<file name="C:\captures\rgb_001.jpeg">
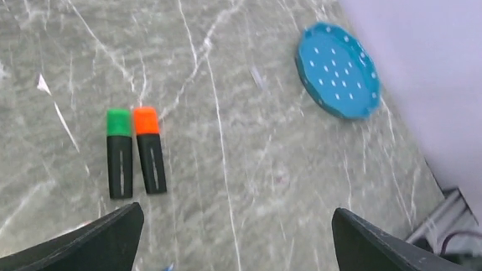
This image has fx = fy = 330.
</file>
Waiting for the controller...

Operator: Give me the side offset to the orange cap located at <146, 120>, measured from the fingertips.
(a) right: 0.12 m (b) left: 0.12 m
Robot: b
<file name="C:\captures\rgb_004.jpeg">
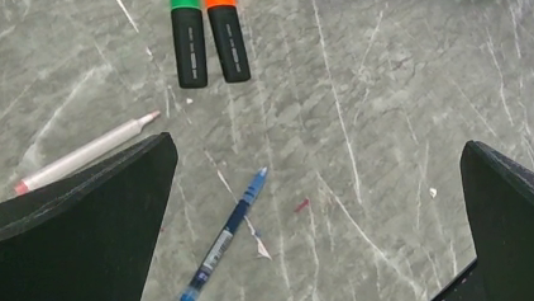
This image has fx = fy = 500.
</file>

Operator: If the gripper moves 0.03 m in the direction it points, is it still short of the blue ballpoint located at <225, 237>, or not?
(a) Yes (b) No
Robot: a
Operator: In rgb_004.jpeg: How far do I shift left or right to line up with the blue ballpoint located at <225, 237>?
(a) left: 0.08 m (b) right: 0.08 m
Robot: a
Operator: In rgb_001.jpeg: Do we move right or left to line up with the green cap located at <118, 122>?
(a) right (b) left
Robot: b
